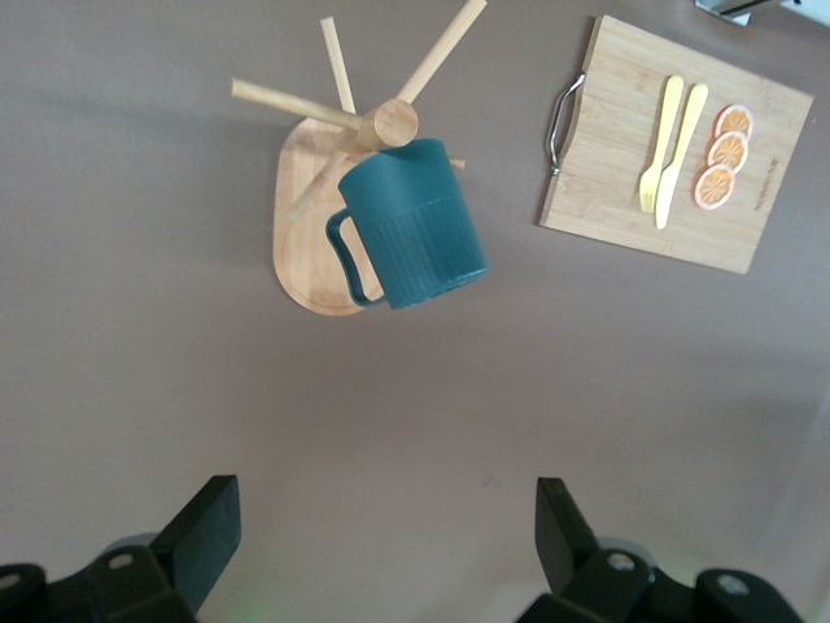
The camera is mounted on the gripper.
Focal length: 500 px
Question: How far the fingers are from the teal cup located at column 407, row 210?
Answer: 20.8 centimetres.

